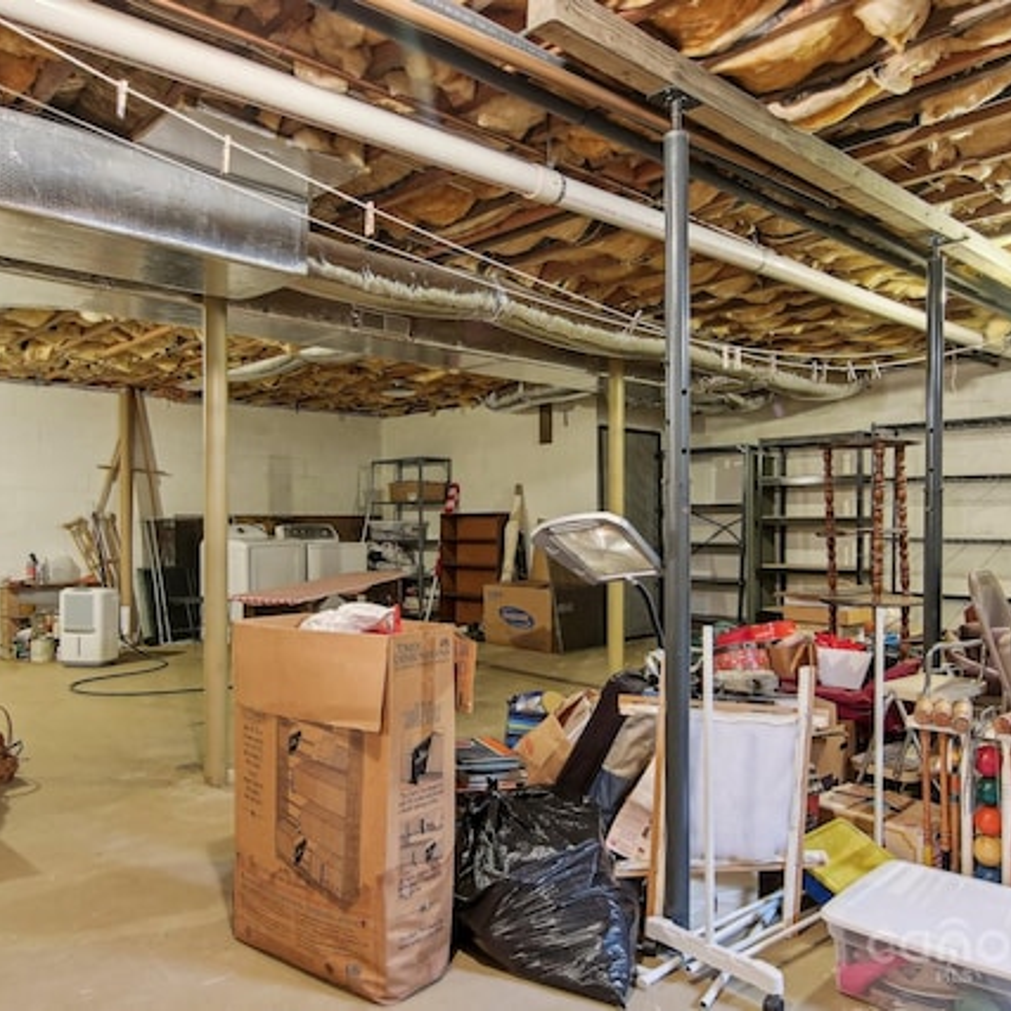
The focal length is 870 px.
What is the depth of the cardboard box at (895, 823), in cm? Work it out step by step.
Edges: (819, 800), (923, 833)
Physical span ≈ 35.7 cm
Apparent span = √((923 - 819)² + (833 - 800)²) = 109 px
Distance = focal length × physical span / apparent span = 870 × 35.7 / 109 = 284.9 cm
